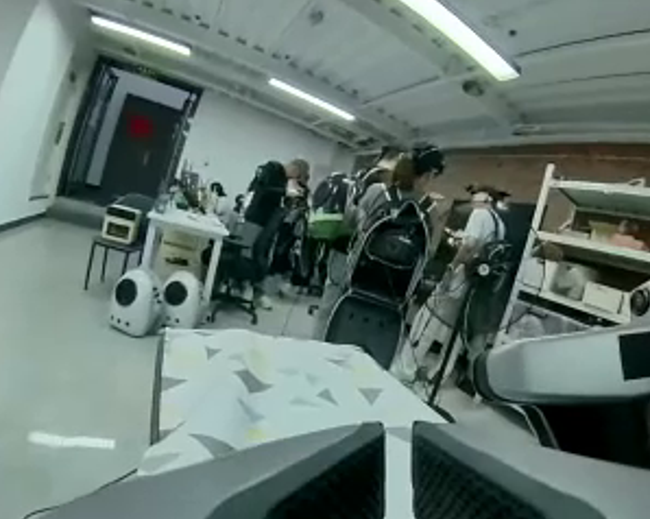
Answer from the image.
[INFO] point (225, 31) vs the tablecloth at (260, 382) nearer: The tablecloth at (260, 382).
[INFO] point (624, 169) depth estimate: 2.10 metres.
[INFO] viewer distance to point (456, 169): 4.07 metres.
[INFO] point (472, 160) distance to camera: 3.85 metres.
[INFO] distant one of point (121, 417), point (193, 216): Point (193, 216).
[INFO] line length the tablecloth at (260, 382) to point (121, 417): 1.17 metres.
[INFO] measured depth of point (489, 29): 2.12 metres.
